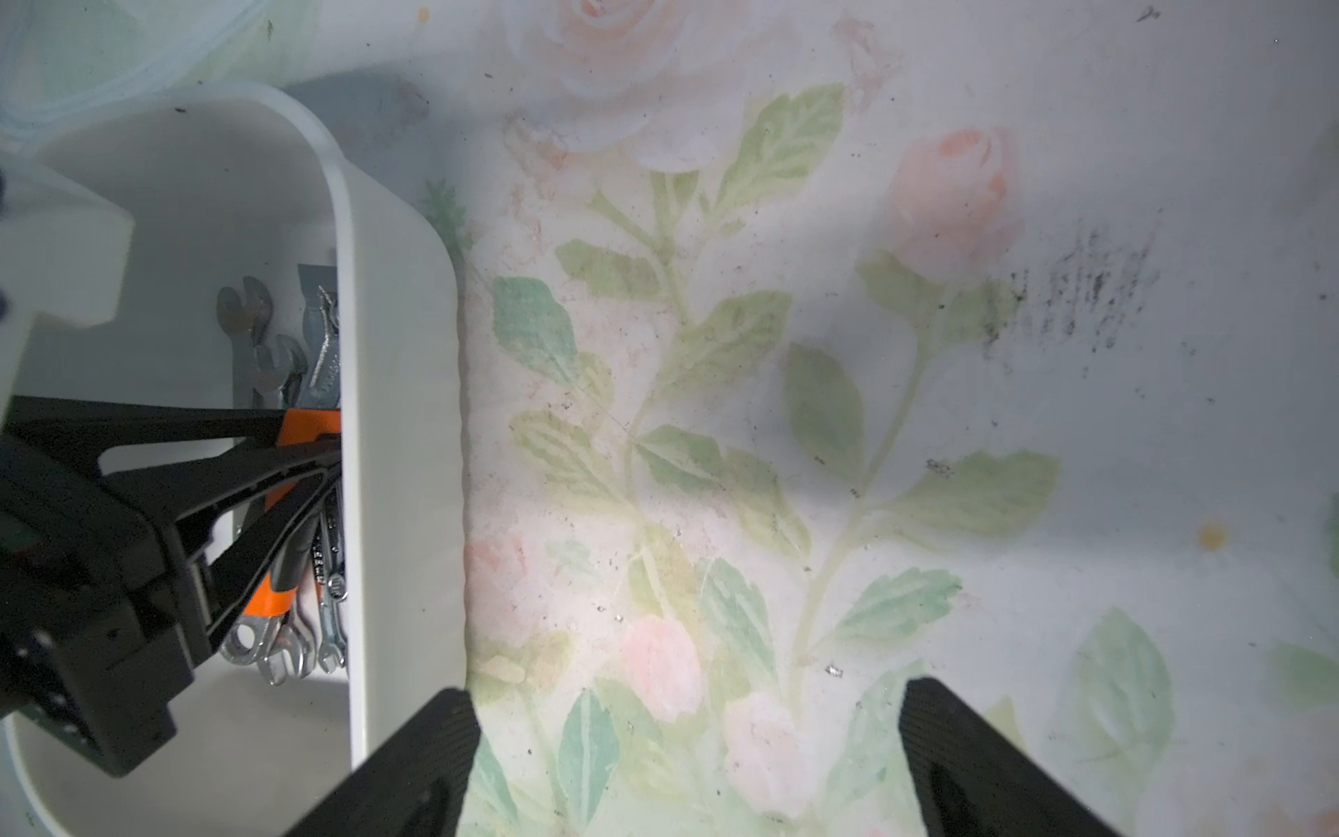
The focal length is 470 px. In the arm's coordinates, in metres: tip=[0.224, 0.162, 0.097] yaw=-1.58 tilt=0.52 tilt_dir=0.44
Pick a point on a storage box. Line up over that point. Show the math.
Storage box: pixel (405, 471)
Going straight down, the gripper lands at: (730, 570)
Offset right in the picture ≈ -0.104 m
Offset up in the picture ≈ 0.036 m
Picture right, in the arm's axes = (cos(yaw), sin(yaw)) = (cos(-1.58), sin(-1.58)) = (-0.009, -1.000)
Picture up, in the arm's axes = (-sin(yaw), cos(yaw)) = (1.000, -0.009)
Move = offset right * picture right + offset up * picture up = -0.104 * (-0.009, -1.000) + 0.036 * (1.000, -0.009) = (0.037, 0.104) m
New position = tip + move = (0.224, 0.162) + (0.037, 0.104) = (0.261, 0.266) m
Distance to move = sqrt(0.037^2 + 0.104^2) = 0.110 m
Lined up already (within 0.02 m)? 0.110 >= 0.02, so no
